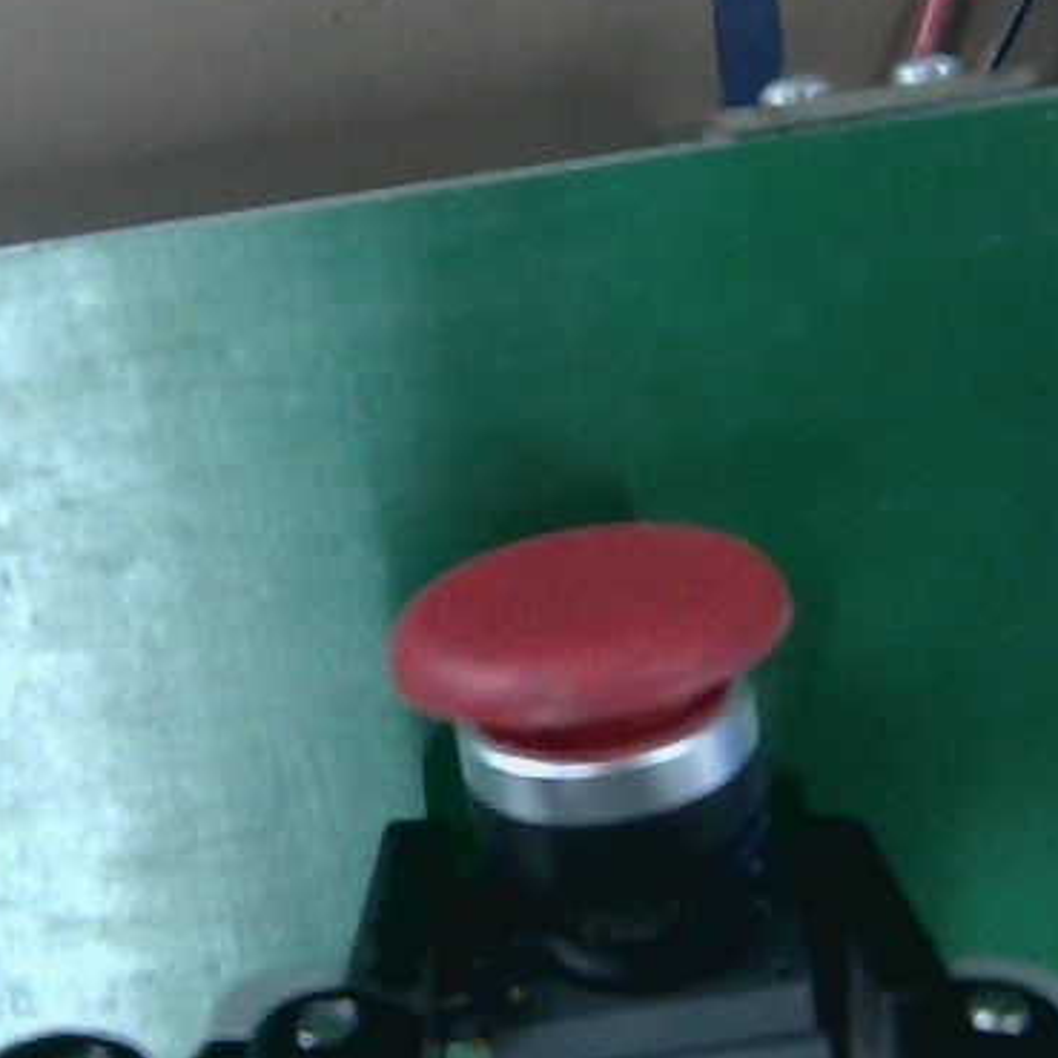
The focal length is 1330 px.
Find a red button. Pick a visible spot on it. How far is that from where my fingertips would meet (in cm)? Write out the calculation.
Where the fingertips would meet: pixel (622, 898), depth ~ 16.0 cm
Red button: pixel (597, 640), depth ~ 12.9 cm
Forward = object depth - fingertip depth = 12.9 - 16.0 = -3.1 cm
Right of the fingertips ~ -0.5 cm
Down from the fingertips ~ -3.6 cm
Straight-line distance = sqrt(forward**2 + right**2 + down**2) = sqrt((-3.1)**2 + (-0.5)**2 + (-3.6)**2) = 4.8 cm
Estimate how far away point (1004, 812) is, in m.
0.159
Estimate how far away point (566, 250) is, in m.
0.147
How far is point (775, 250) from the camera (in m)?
0.147
